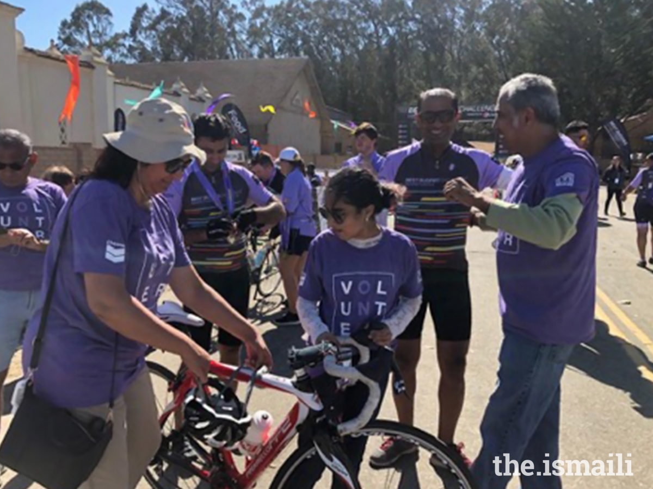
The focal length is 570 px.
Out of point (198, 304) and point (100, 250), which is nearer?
point (100, 250)

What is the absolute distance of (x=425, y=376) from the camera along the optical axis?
492 centimetres

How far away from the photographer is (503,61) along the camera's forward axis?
204ft

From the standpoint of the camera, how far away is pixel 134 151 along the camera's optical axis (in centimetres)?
200

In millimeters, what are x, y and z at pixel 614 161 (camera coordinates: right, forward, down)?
(9046, 18079, -2623)

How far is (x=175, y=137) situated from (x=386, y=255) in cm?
110

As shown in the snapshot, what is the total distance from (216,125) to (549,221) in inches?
82.9

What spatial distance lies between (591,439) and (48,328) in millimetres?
3424

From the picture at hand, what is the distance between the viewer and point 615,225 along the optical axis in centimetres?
1591

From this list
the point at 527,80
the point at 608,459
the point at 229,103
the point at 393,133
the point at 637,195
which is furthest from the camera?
the point at 393,133

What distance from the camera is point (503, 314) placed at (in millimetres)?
2601

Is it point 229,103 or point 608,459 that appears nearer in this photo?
point 608,459

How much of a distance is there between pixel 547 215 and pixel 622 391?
3199 millimetres

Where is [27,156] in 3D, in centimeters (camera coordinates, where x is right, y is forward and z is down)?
(-178, 338, -53)

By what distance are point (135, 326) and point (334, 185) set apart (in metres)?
1.09

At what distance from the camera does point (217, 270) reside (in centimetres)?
367

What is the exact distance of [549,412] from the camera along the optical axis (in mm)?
2657

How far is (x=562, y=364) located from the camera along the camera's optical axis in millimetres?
2493

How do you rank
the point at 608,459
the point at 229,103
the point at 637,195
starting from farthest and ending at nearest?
the point at 229,103 → the point at 637,195 → the point at 608,459

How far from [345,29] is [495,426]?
63.7 meters

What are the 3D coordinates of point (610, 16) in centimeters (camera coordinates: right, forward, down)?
(2184, 4431, -1761)

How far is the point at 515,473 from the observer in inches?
105
